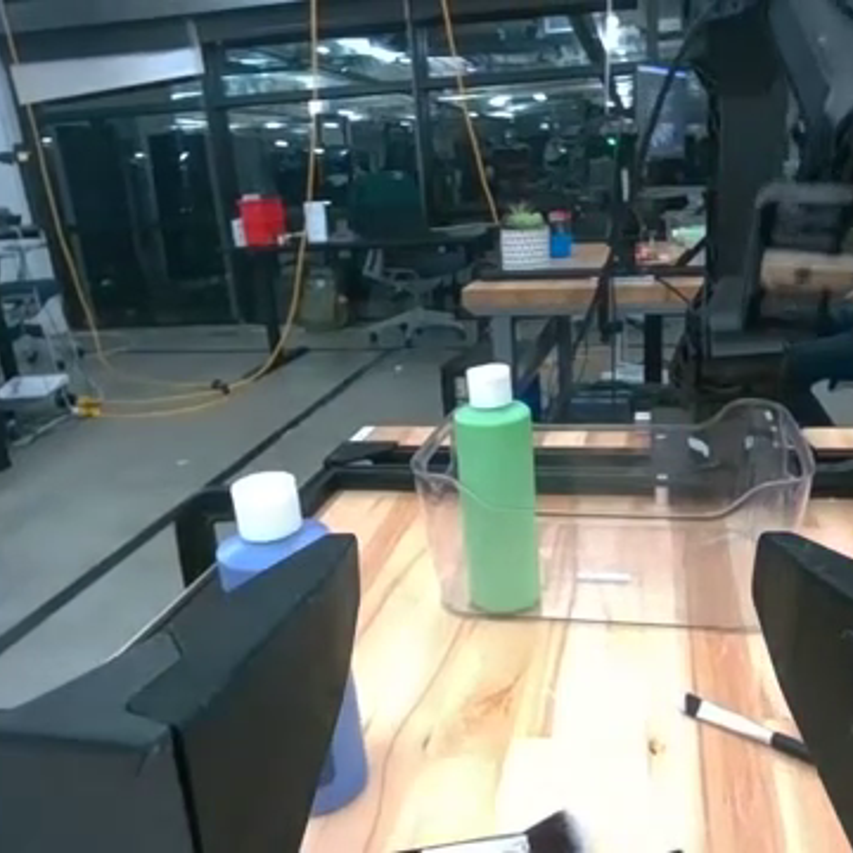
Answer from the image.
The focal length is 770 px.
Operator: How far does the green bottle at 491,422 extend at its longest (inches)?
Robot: 6.5
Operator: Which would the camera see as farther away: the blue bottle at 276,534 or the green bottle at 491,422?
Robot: green bottle
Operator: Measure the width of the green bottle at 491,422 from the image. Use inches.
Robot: 1.8
